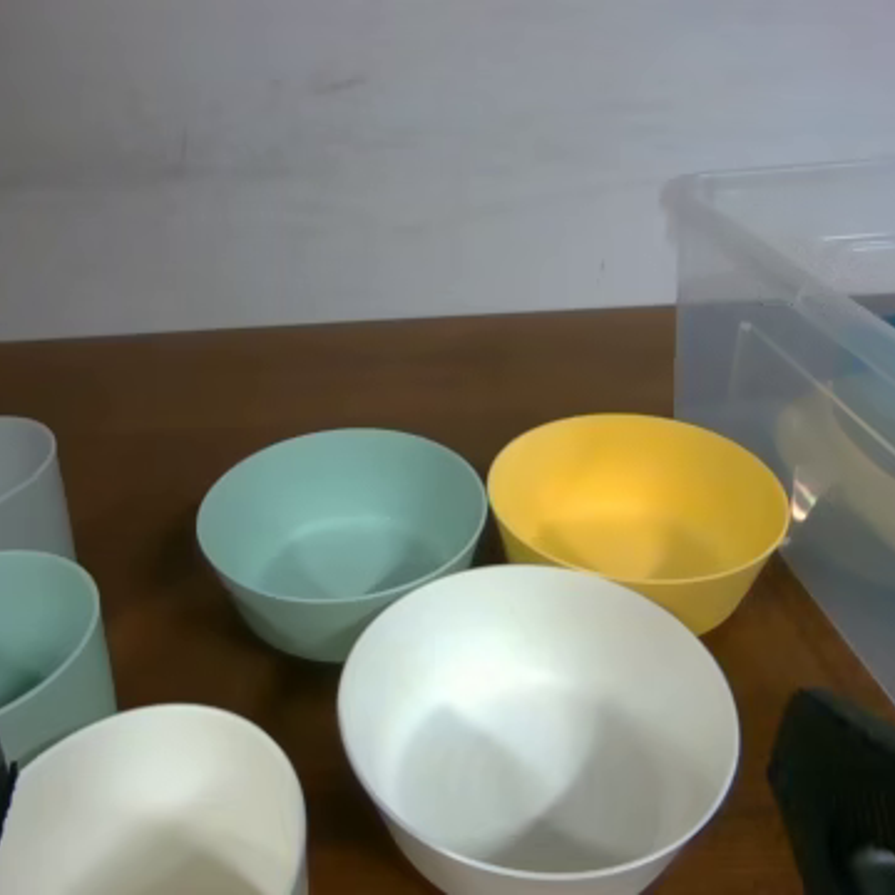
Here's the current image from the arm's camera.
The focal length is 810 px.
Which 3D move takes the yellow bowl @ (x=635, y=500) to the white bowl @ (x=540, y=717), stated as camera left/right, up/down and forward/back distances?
left 64 millimeters, down 69 millimeters, back 108 millimeters
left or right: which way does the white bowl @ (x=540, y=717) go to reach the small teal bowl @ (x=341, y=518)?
left
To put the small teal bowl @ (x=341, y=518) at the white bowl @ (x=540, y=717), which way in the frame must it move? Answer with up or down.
down
